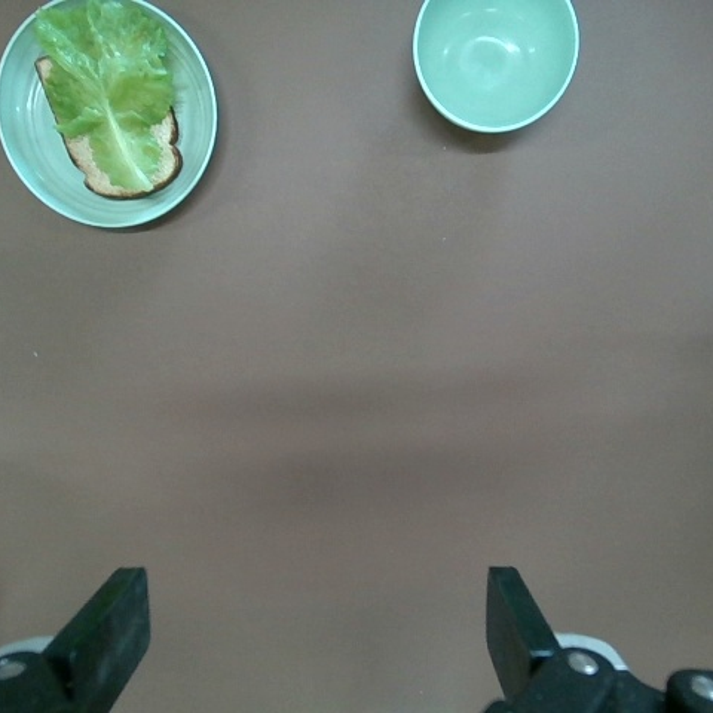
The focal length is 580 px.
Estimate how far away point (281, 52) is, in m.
0.516
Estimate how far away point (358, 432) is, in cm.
57.4
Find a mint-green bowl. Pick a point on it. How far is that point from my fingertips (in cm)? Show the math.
Where the fingertips would meet: at (319, 580), depth ≈ 16.4 cm
Mint-green bowl: at (495, 61), depth ≈ 50.4 cm
Forward = object depth - fingertip depth = 50.4 - 16.4 = 34.0 cm
Right of the fingertips ≈ 13.4 cm
Down from the fingertips ≈ -32.8 cm
Distance = √(forward² + right² + down²) = √(34.0² + 13.4² + (-32.8)²) = 49.1 cm
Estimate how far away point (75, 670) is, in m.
0.114
